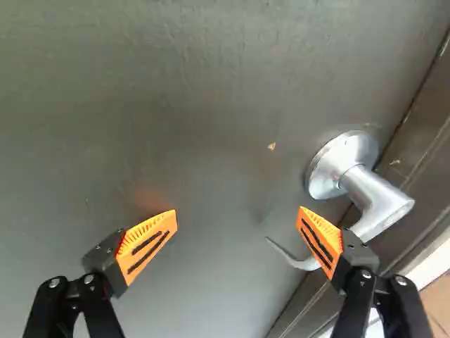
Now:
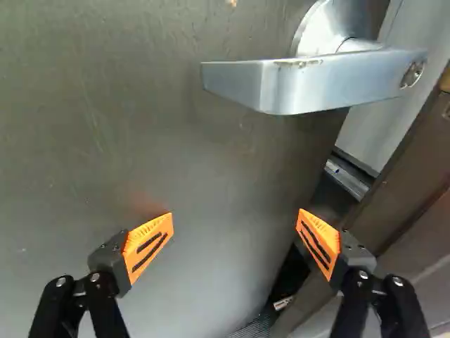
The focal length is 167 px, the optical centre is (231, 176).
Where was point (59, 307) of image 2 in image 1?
on the gripper
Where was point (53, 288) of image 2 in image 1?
on the gripper
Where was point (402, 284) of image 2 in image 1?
on the gripper
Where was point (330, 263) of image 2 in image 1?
on the gripper
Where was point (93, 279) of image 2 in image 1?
on the gripper
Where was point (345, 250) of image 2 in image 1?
on the gripper
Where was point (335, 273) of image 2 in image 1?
on the gripper
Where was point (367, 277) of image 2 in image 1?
on the gripper
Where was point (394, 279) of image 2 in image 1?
on the gripper
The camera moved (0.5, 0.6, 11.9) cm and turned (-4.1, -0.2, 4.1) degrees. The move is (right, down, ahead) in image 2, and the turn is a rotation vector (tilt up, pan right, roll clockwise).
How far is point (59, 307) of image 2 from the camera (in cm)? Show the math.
Match in image 1: it moves with the camera, so can't triangulate
Estimated depth ≈ 8.3 cm
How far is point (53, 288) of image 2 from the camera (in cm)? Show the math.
Match in image 1: it moves with the camera, so can't triangulate
Estimated depth ≈ 9.3 cm
